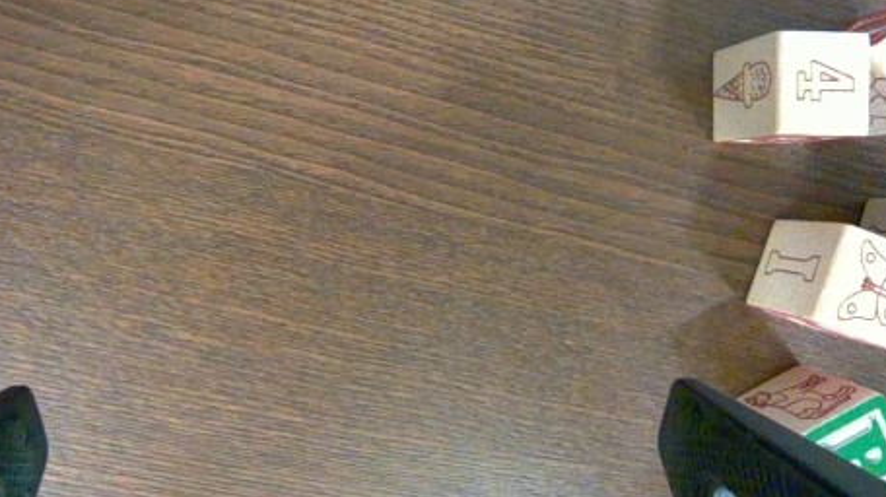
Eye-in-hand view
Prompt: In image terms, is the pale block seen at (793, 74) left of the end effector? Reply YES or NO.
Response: NO

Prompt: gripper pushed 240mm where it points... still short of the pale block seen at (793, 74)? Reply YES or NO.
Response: NO

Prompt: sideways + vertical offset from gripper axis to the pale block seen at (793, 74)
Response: 126mm to the right, then 24mm up

